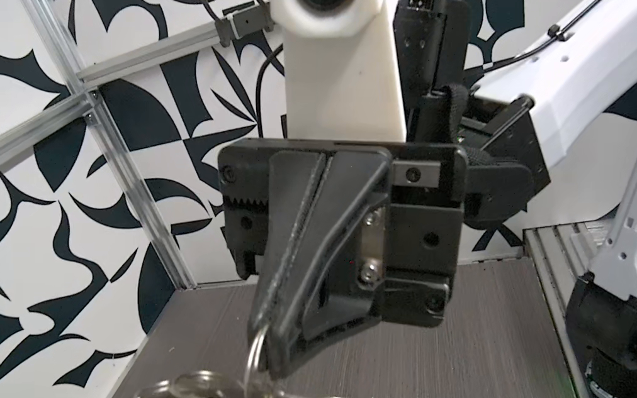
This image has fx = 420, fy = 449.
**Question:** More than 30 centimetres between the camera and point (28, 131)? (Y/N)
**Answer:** Y

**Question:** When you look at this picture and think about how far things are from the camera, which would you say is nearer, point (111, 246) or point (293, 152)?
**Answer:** point (293, 152)

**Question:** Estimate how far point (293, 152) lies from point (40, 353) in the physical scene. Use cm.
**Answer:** 68 centimetres

